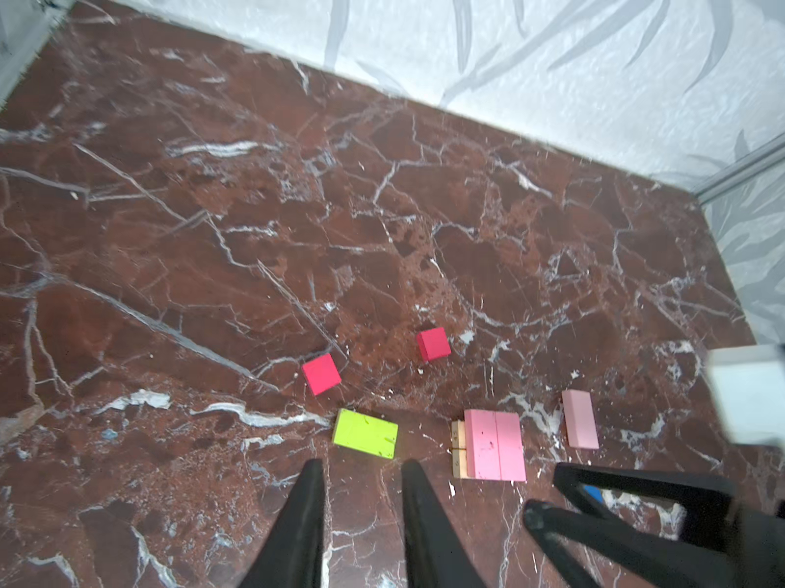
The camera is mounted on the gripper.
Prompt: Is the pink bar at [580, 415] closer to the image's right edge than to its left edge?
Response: yes

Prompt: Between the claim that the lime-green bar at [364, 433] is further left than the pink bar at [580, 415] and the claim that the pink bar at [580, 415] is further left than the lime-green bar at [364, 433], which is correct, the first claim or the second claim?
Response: the first claim

